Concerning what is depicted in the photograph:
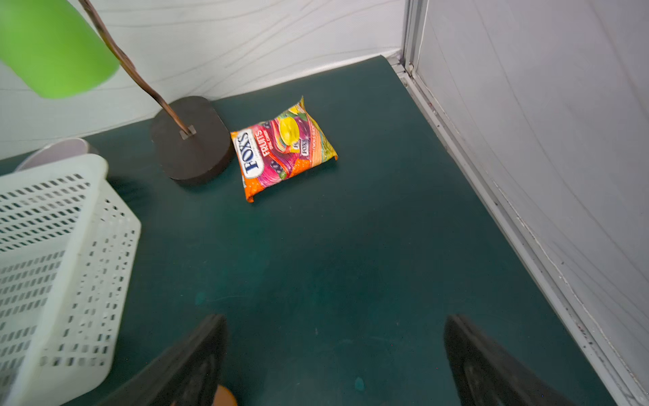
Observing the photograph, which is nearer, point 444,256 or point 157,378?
point 157,378

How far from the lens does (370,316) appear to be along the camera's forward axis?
261 mm

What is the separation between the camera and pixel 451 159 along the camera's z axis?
0.357 meters

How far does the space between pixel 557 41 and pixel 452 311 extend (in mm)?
291

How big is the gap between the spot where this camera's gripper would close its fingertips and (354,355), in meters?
0.185

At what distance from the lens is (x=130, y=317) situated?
292 mm

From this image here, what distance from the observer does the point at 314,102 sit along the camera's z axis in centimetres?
46.3

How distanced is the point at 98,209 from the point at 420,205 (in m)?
0.406

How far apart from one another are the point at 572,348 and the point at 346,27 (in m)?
0.559

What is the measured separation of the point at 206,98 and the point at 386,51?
0.413 metres

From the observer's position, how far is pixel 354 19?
1.487ft

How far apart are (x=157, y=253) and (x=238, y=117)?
27.1 centimetres

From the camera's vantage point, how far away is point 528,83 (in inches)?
10.96

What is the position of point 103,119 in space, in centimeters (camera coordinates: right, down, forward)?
(-50.0, -16.3, 50.0)

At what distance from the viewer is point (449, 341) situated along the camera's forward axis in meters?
0.086

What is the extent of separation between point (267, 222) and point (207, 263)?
0.311 feet

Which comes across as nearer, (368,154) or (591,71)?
(591,71)

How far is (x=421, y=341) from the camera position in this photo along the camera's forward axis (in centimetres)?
24.4

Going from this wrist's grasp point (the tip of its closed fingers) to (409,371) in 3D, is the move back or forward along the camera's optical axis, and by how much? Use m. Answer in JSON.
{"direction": "forward", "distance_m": 0.138}

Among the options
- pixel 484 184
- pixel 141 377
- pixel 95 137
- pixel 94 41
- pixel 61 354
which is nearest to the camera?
pixel 141 377

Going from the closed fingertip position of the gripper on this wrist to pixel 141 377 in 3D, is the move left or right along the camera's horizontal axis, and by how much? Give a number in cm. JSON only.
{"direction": "left", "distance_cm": 5.7}

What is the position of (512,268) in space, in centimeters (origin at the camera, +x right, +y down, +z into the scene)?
(21.5, 7.7, 27.0)

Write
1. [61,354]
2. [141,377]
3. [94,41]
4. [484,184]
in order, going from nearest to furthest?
[141,377]
[61,354]
[94,41]
[484,184]

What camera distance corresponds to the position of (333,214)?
332 mm

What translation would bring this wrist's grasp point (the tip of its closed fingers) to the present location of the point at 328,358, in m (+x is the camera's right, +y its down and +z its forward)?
(-0.003, 0.109, 0.150)

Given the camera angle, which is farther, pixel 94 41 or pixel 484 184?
pixel 484 184

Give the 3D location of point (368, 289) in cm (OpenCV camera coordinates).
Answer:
(4.7, 10.2, 27.6)
